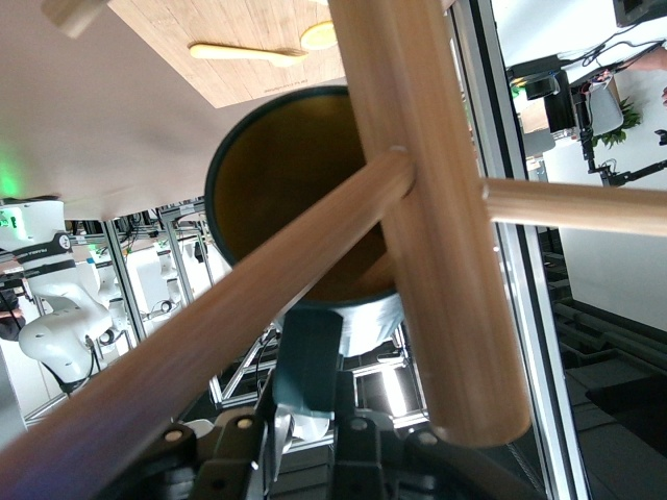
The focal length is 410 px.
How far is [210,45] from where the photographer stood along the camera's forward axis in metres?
0.434

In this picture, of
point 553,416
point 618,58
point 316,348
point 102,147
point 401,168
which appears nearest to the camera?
point 401,168

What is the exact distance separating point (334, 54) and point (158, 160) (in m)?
0.571

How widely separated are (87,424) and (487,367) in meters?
0.074

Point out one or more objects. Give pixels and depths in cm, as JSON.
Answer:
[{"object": "peg", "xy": [208, 324], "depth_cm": 5.9}, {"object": "cup", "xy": [282, 186], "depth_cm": 16.2}]

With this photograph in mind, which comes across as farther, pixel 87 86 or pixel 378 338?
pixel 87 86

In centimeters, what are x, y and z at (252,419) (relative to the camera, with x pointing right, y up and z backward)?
(-2.5, -4.9, -11.9)

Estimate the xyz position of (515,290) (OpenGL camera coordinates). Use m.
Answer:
(0.226, -0.045, -0.509)

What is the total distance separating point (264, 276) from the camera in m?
0.063

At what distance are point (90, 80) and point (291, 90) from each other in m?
0.286

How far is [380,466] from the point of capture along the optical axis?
0.094m

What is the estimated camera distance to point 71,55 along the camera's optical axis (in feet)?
1.359

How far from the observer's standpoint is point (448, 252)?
0.281 feet

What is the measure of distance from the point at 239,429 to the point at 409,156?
88mm

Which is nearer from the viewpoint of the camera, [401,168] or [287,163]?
[401,168]

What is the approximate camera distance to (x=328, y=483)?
0.086 m

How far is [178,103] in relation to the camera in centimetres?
61.8

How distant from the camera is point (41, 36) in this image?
37.3cm
